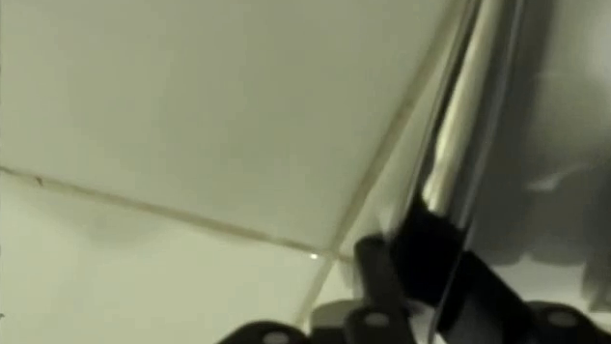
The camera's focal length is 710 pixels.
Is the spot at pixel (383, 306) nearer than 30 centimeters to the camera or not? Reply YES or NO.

YES.

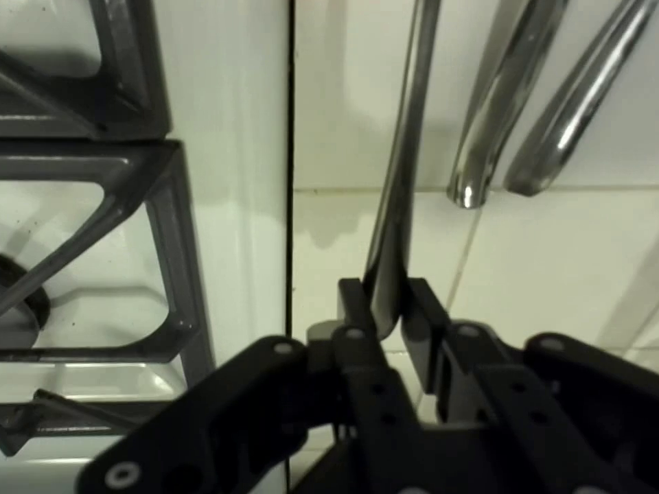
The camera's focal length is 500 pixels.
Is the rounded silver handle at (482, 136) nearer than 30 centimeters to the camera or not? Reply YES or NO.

YES.

